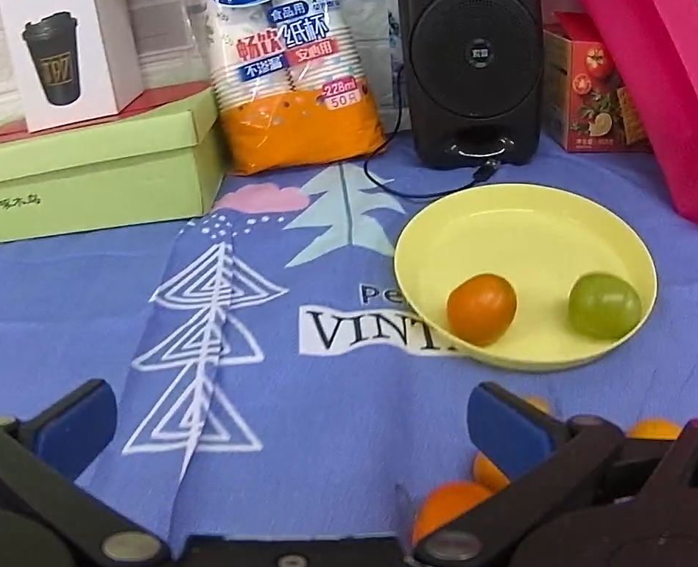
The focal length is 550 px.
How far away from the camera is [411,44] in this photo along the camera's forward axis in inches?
17.47

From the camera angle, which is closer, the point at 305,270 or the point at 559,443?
the point at 559,443

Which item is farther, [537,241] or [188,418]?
[537,241]

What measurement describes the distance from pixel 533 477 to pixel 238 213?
0.42 meters

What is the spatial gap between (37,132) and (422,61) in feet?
1.17

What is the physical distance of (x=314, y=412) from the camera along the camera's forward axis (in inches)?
11.67

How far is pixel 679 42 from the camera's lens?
1.210ft

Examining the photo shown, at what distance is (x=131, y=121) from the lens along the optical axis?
418 millimetres

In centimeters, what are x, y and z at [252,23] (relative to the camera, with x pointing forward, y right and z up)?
(45.6, -8.3, 23.4)

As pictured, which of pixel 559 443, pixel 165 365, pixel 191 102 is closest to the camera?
pixel 559 443

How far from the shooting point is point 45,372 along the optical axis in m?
0.32

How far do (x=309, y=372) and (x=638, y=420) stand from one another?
0.631 feet

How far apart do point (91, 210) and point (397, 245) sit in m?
0.27

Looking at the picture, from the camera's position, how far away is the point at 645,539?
0.06 meters

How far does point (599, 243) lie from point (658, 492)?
0.37 meters

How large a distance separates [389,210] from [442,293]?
0.10 m

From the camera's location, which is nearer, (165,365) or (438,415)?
(438,415)

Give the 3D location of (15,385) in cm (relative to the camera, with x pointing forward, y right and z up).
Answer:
(31.2, -21.5, -7.0)

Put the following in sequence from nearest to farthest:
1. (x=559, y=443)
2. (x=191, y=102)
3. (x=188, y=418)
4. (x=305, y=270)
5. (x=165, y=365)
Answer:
(x=559, y=443) → (x=188, y=418) → (x=165, y=365) → (x=305, y=270) → (x=191, y=102)

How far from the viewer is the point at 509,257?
396 millimetres

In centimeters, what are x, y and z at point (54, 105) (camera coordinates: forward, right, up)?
(43.9, -26.7, 16.3)

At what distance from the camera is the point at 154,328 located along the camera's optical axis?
352 mm

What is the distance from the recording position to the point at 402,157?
53.7cm
